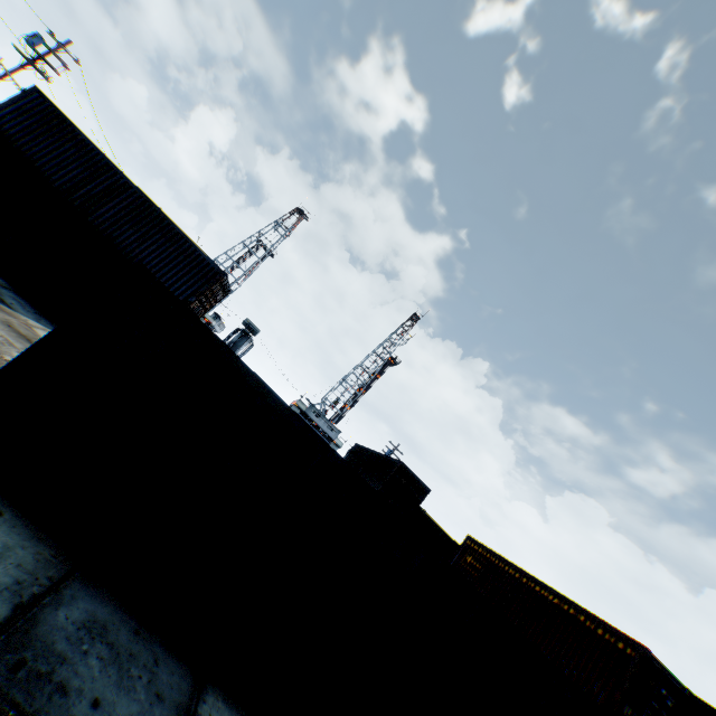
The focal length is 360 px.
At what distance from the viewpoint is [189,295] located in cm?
1716

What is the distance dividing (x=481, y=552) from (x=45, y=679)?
24.3 metres

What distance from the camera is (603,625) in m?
14.7

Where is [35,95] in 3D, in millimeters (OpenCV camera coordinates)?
(-15045, -12229, 16688)

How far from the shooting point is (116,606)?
13.7 feet

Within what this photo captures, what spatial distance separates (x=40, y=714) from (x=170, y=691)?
1418mm

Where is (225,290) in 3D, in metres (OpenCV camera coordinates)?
(-7.15, -3.65, 19.31)

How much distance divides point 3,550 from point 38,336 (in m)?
8.19

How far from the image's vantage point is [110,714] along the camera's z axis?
10.3 ft

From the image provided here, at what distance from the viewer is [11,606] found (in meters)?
3.22

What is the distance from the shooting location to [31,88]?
16.6 m

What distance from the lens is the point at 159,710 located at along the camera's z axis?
3529 millimetres

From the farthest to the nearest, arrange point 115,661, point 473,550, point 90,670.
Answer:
1. point 473,550
2. point 115,661
3. point 90,670

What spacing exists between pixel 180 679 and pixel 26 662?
173 centimetres

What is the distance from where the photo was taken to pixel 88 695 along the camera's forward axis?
3.13 meters

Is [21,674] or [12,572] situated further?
[12,572]

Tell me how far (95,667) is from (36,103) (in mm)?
23454

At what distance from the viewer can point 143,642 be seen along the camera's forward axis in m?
4.05

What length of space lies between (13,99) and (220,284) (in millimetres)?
12105

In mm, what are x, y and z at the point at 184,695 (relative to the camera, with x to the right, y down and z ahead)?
(-1898, 3680, 3906)

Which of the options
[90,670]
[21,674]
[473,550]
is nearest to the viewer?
[21,674]

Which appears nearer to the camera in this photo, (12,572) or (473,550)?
(12,572)
